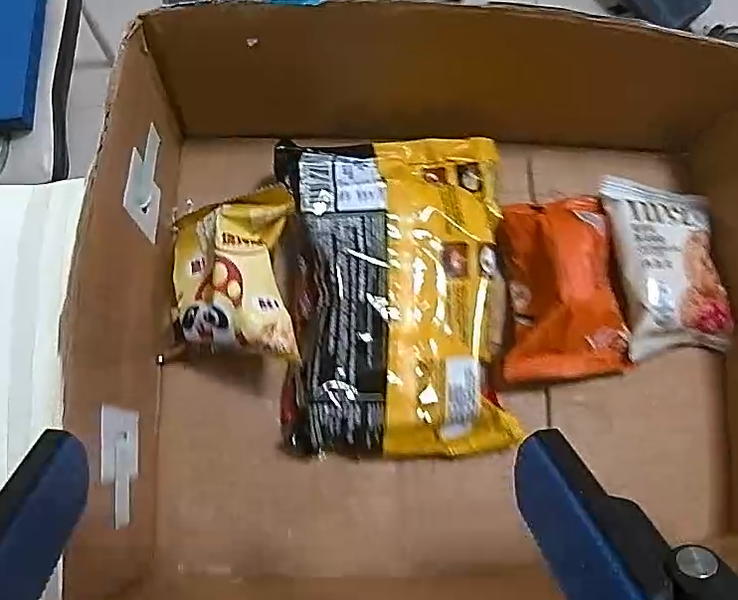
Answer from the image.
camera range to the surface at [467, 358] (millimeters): 276
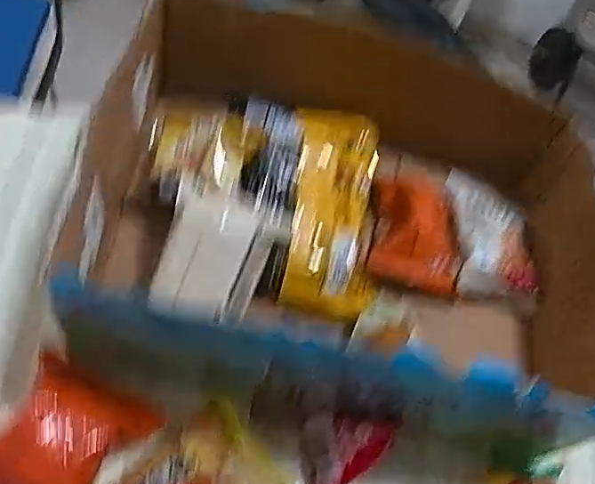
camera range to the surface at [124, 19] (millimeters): 1654
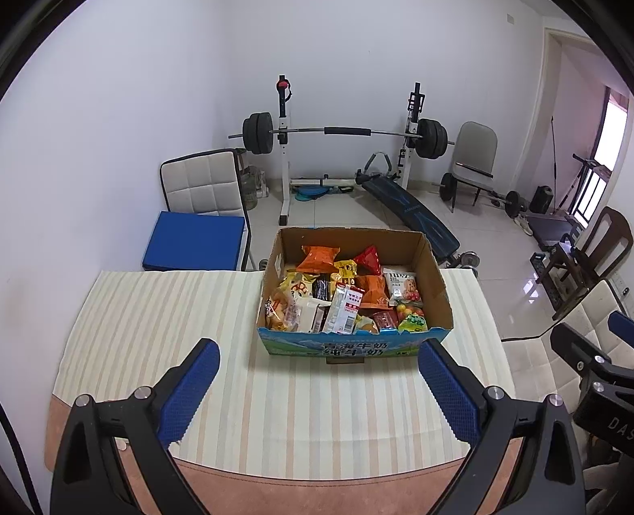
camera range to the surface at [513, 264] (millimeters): 1569
